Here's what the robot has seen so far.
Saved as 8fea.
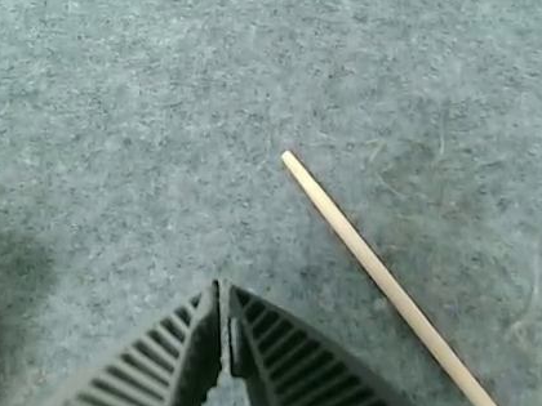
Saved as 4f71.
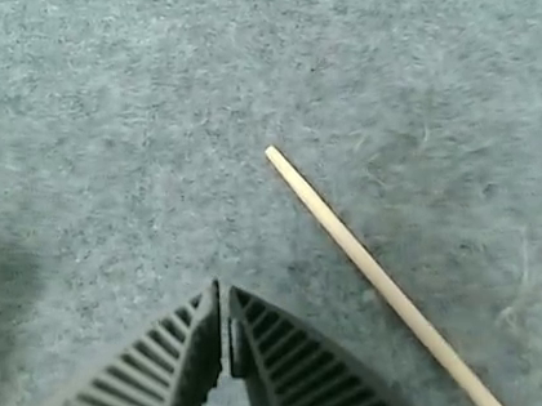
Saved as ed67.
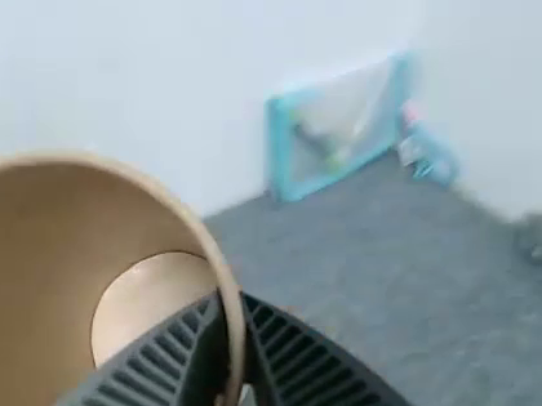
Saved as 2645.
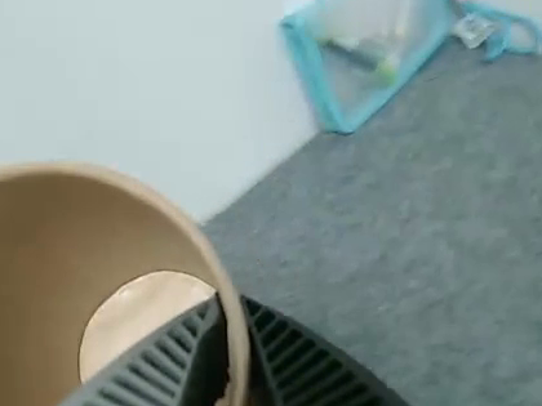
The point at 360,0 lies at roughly 52.9cm from the camera.
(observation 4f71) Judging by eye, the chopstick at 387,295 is 18.3cm from the camera.
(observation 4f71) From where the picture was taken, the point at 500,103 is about 20.7cm away.
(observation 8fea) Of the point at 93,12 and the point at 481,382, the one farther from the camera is the point at 93,12.
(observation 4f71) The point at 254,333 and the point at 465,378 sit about 9.0cm from each other.
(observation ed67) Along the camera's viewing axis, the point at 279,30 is 55.4cm out.
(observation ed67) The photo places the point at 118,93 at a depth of 48.7cm.
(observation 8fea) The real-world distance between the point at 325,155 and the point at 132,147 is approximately 6.6cm.
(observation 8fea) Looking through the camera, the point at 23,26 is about 21.2cm away.
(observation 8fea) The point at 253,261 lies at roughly 19.0cm from the camera.
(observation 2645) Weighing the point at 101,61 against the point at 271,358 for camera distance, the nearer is the point at 271,358.
